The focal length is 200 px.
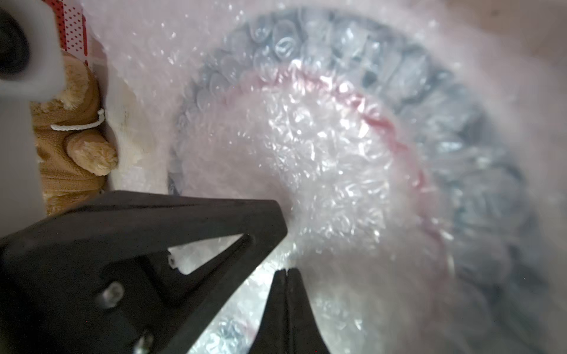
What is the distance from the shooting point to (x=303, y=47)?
83 mm

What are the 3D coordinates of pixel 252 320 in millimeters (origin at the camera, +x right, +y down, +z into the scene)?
(-19, 83, 121)

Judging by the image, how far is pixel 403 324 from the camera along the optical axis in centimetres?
7.3

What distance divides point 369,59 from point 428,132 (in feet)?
0.101

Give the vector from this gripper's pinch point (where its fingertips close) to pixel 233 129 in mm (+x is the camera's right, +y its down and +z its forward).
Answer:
(-30, -76, 22)

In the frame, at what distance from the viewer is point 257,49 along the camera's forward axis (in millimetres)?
99

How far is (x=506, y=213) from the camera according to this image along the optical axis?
0.179ft

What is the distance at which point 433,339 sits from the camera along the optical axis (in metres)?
0.068

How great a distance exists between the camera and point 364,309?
0.265 feet

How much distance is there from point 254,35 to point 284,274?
110mm

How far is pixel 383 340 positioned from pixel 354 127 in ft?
0.256

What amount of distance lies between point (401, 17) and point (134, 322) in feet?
0.448

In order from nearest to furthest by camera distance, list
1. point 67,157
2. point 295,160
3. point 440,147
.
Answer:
point 440,147 < point 295,160 < point 67,157

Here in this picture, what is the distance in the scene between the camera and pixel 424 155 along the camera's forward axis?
64mm

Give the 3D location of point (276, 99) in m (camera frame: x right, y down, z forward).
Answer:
(-0.003, -0.034, 0.095)

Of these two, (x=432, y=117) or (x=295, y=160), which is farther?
(x=295, y=160)

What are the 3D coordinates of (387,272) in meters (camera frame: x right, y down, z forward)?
(0.039, 0.034, 0.075)

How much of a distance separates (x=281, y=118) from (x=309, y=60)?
0.026 meters

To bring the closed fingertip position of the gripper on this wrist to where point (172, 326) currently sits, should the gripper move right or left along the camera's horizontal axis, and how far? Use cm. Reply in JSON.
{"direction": "left", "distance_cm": 4.6}

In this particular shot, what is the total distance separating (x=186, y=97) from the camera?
14.3 cm

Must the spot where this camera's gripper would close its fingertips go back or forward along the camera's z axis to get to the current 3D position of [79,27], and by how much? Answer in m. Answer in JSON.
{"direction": "forward", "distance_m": 0.262}

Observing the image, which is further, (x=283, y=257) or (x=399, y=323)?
(x=283, y=257)

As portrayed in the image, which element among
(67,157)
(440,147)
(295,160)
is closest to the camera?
(440,147)

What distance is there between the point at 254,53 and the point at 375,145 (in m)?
0.074

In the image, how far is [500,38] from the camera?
5.4cm

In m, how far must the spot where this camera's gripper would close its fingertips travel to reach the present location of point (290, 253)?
0.015

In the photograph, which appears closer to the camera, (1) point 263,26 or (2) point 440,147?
(2) point 440,147
